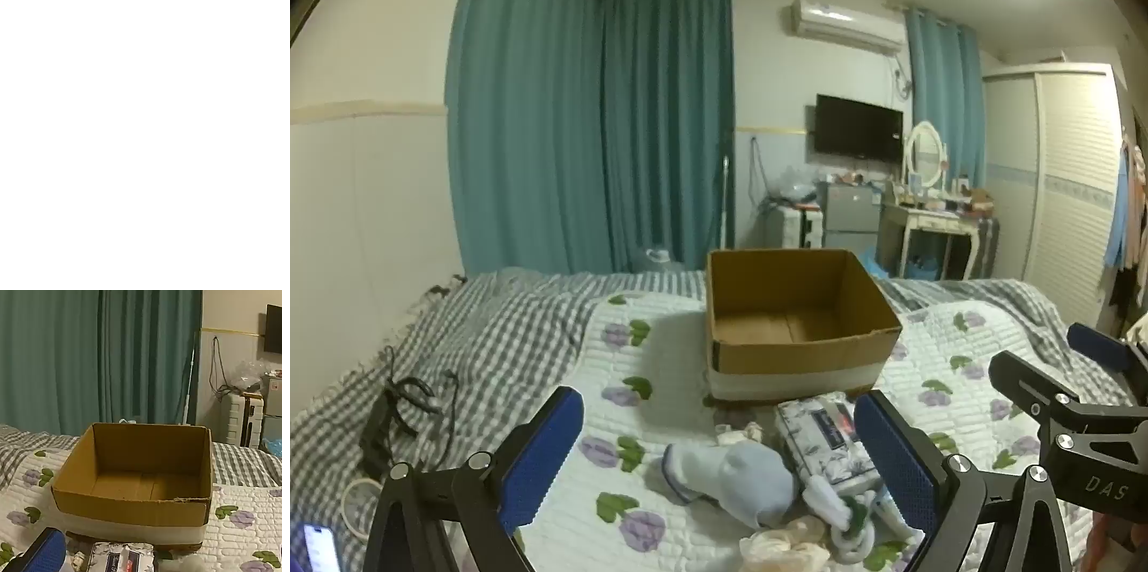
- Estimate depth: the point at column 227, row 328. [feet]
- The point at column 227, row 328 sits about 6.8 feet away.
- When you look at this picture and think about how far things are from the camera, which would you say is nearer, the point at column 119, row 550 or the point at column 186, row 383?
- That's the point at column 119, row 550.
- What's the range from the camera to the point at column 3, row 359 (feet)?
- Depth: 3.7 feet.
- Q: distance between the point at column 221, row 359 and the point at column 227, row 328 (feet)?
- Roughly 0.9 feet in a straight line.
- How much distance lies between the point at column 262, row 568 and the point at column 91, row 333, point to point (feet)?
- Looks like 7.2 feet.
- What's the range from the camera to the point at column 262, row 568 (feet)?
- I'd estimate 1.0 feet.
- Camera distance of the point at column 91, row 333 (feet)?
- About 7.0 feet.
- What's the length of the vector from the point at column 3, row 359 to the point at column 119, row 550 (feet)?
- Approximately 3.9 feet.
